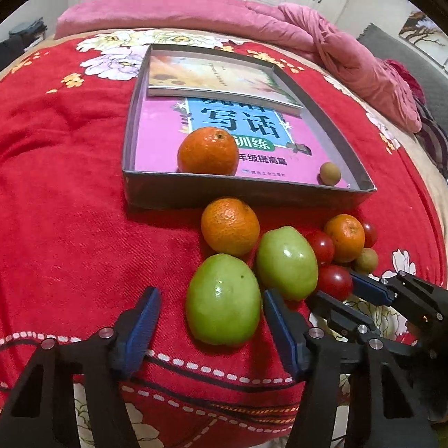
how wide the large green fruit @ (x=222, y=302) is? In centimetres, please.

4.0

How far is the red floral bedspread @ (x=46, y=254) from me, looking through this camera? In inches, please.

4.0

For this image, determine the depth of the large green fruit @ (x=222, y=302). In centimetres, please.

10.2

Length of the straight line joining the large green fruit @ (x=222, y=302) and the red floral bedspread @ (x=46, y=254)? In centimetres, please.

11.1

